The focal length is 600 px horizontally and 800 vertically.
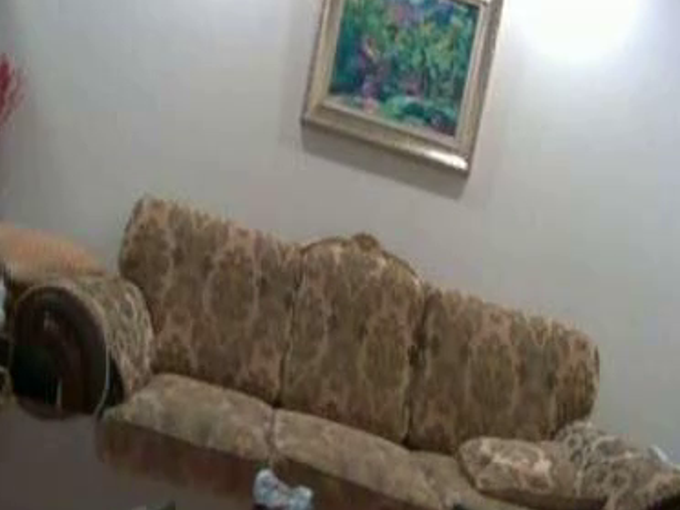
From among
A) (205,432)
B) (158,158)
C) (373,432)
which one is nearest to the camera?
(205,432)

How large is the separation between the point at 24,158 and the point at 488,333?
2.197 m

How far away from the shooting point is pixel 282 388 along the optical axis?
7.950ft

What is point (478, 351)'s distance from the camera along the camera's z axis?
253.1cm

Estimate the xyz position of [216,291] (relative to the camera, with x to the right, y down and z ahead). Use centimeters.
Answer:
(-52.1, 11.4, 244.9)

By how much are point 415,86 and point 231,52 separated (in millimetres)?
872

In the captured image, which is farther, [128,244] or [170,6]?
[170,6]

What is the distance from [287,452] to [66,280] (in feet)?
2.831

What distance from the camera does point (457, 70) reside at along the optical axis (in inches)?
113.81

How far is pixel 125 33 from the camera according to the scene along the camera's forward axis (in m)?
2.754

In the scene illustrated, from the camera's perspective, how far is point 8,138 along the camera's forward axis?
2.695 metres

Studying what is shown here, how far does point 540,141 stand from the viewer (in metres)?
2.916

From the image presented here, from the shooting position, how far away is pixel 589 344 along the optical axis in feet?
8.568

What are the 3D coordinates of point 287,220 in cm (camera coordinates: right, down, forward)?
(-25.4, -12.2, 281.4)

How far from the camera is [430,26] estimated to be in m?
2.873

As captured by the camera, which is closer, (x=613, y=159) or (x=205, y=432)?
(x=205, y=432)

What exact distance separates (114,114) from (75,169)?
26.6 centimetres
